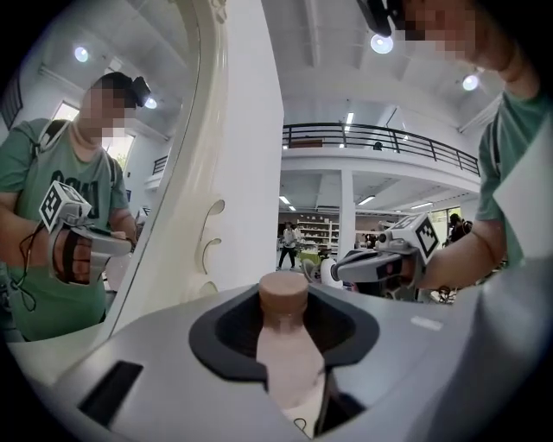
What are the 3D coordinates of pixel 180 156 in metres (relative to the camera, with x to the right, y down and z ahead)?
(-0.121, -0.079, 0.131)

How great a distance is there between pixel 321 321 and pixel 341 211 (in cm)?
258.0

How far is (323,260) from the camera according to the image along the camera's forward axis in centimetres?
131.3

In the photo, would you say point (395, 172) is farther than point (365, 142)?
No

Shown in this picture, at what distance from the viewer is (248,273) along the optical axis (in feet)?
1.12

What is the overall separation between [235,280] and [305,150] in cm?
288.7

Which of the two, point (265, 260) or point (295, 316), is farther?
point (265, 260)

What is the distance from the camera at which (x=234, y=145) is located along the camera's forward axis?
239 millimetres

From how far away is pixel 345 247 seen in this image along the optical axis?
2.25 m

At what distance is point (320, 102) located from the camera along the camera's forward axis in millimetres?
3012

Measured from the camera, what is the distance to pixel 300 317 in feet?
0.29

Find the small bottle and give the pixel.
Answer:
[286, 345]

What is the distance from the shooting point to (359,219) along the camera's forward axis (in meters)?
4.26

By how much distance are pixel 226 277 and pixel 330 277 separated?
3.935 feet

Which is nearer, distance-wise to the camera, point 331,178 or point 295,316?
point 295,316

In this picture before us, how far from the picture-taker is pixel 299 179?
10.450 ft

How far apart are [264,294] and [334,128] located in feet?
12.49

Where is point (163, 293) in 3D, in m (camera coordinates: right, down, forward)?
(-0.119, 0.077, 0.100)
